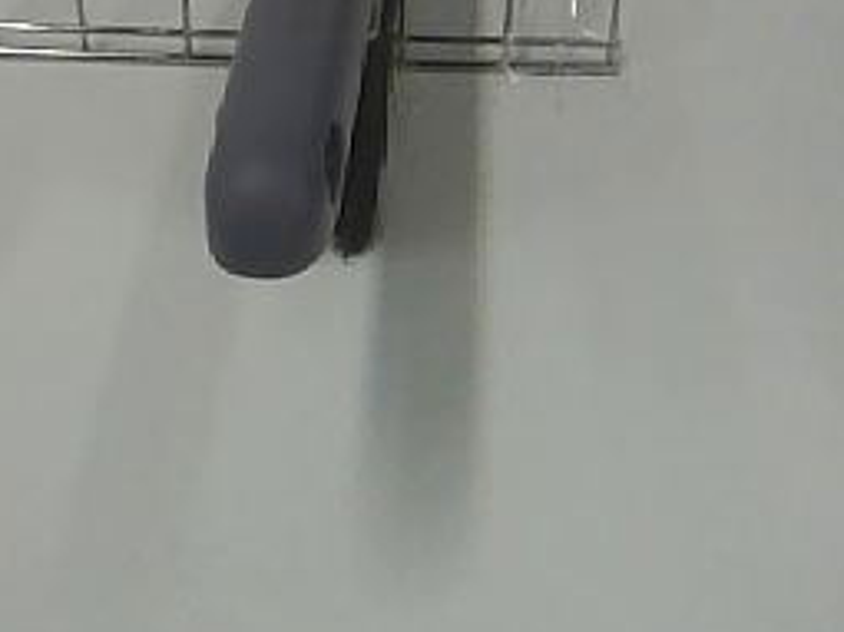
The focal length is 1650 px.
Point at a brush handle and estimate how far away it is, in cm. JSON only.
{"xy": [279, 157], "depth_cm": 34.4}
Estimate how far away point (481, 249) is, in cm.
51.6
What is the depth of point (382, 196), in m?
0.532
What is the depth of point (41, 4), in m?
0.597
